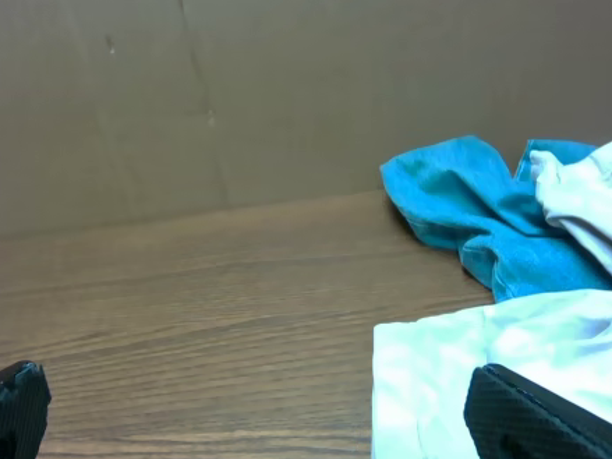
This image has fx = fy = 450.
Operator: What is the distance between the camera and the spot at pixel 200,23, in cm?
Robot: 52.5
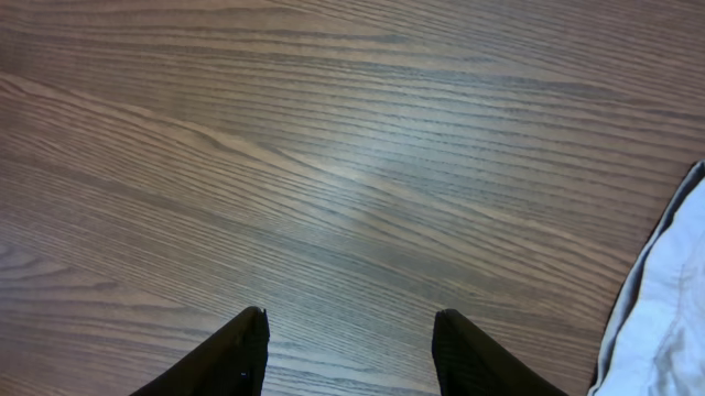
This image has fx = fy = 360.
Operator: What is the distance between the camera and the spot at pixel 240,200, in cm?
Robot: 31.9
